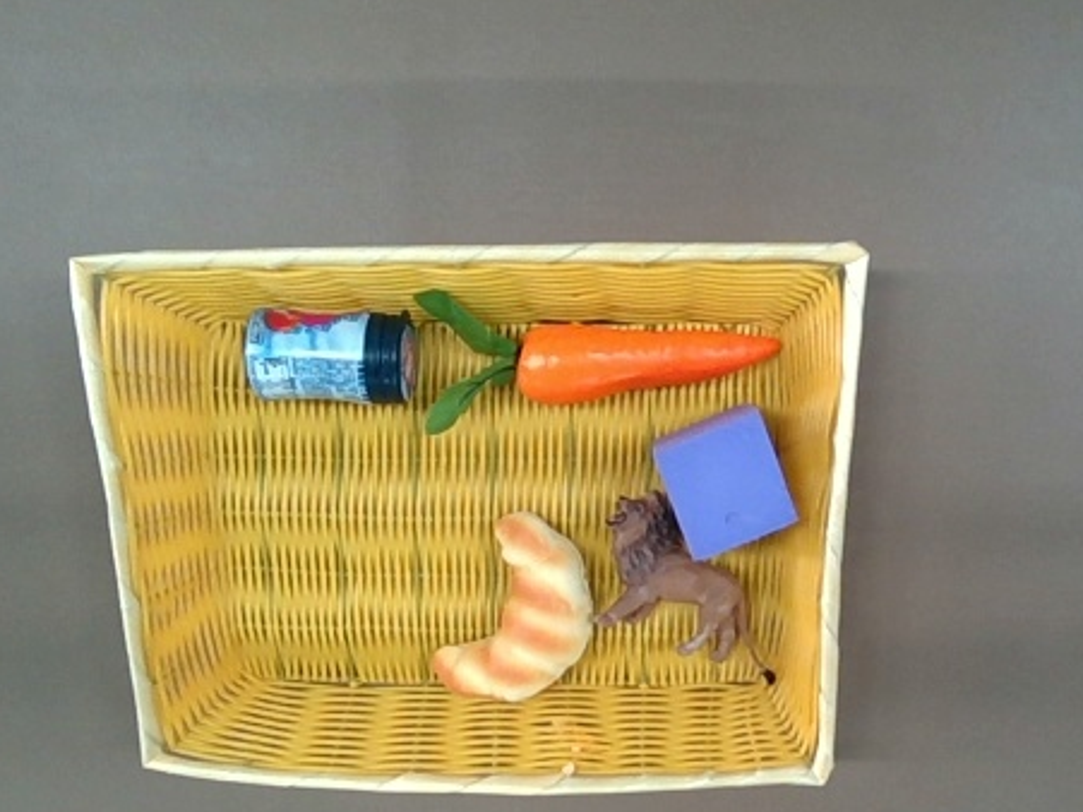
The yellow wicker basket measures 0.378 m across.
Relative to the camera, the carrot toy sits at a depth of 0.493 m.
